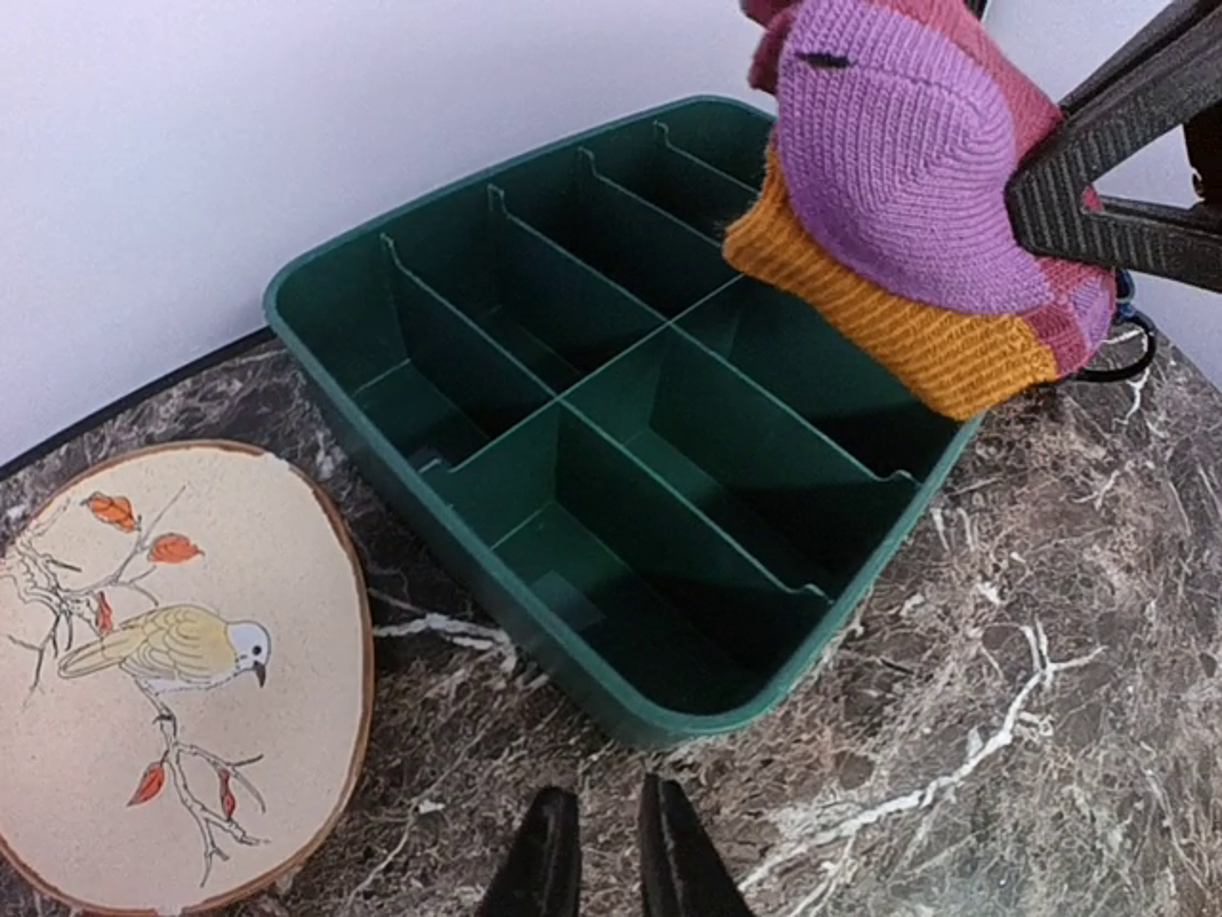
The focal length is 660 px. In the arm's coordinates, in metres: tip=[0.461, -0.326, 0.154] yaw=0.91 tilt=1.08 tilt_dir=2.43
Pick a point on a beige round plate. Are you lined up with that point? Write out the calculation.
Beige round plate: pixel (191, 650)
Spot straight below the gripper: (574, 856)
Gap right in the image ≈ -0.151 m
Gap up in the image ≈ 0.062 m
Image right, in the arm's axes = (cos(yaw), sin(yaw)) = (cos(0.91), sin(0.91)) = (0.614, 0.790)
Image up, in the arm's axes = (-sin(yaw), cos(yaw)) = (-0.790, 0.614)
Move = gap right * image right + gap up * image up = -0.151 * (0.614, 0.790) + 0.062 * (-0.790, 0.614) = (-0.142, -0.081) m
Goal = tip + move = (0.461, -0.326) + (-0.142, -0.081) = (0.319, -0.407) m
Distance to move = sqrt((-0.142)^2 + (-0.081)^2) = 0.163 m
Lined up (within 0.02 m)? 0.163 >= 0.02, so no
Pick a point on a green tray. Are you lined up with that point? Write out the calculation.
Green tray: pixel (631, 698)
Spot straight below the gripper: (574, 856)
Gap right in the image ≈ 0.010 m
Gap up in the image ≈ 0.034 m
Image right, in the arm's axes = (cos(yaw), sin(yaw)) = (cos(0.91), sin(0.91)) = (0.614, 0.790)
Image up, in the arm's axes = (-sin(yaw), cos(yaw)) = (-0.790, 0.614)
Move = gap right * image right + gap up * image up = 0.010 * (0.614, 0.790) + 0.034 * (-0.790, 0.614) = (-0.021, 0.029) m
Goal = tip + move = (0.461, -0.326) + (-0.021, 0.029) = (0.440, -0.297) m
Distance to move = sqrt((-0.021)^2 + 0.029^2) = 0.036 m
Lined up (within 0.02 m)? 0.036 >= 0.02, so no
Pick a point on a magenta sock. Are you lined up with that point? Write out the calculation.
Magenta sock: pixel (898, 172)
Spot straight below the gripper: (574, 856)
Gap right in the image ≈ 0.042 m
Gap up in the image ≈ 0.077 m
Image right, in the arm's axes = (cos(yaw), sin(yaw)) = (cos(0.91), sin(0.91)) = (0.614, 0.790)
Image up, in the arm's axes = (-sin(yaw), cos(yaw)) = (-0.790, 0.614)
Move = gap right * image right + gap up * image up = 0.042 * (0.614, 0.790) + 0.077 * (-0.790, 0.614) = (-0.035, 0.080) m
Goal = tip + move = (0.461, -0.326) + (-0.035, 0.080) = (0.426, -0.246) m
Distance to move = sqrt((-0.035)^2 + 0.080^2) = 0.087 m
Lined up (within 0.02 m)? 0.087 >= 0.02, so no
